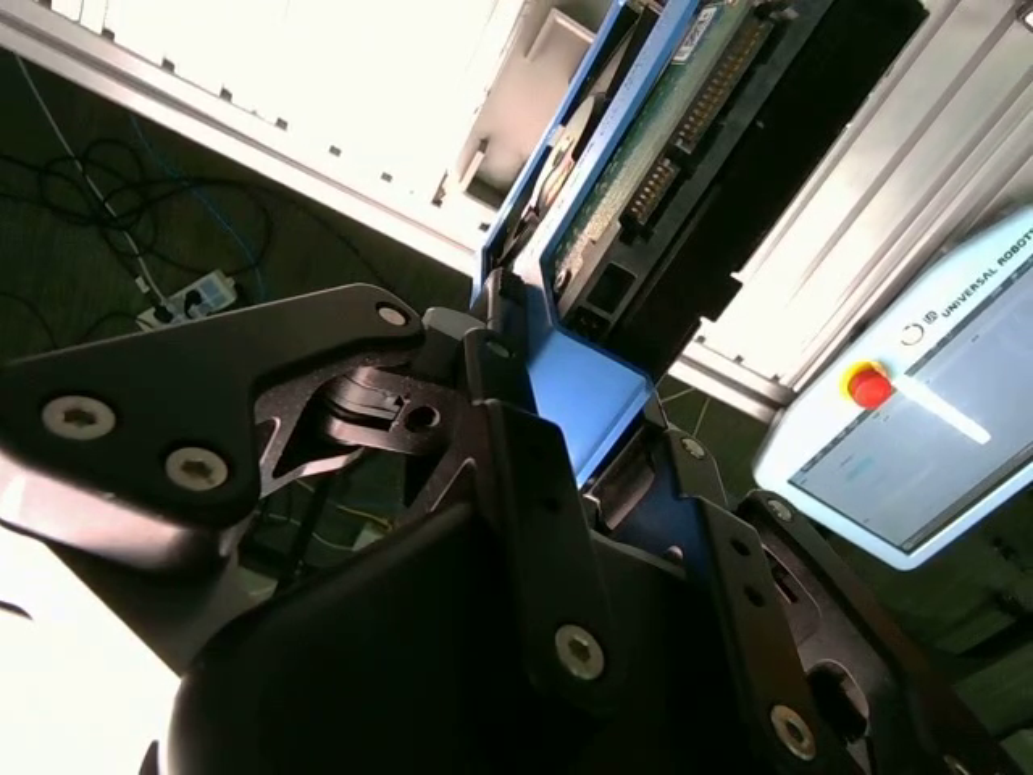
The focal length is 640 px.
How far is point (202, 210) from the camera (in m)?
1.312
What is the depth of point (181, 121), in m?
0.441
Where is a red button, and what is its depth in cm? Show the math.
Pixel: (869, 388)
Edge pixels: (855, 374), (883, 403)
Size in the image = √((883 - 855)² + (403 - 374)²) = 40 px
True size ≈ 3.1 cm
Depth = focal length × true size / size in the image = 640 × 3.1 / 40 = 49.6 cm
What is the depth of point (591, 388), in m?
0.127
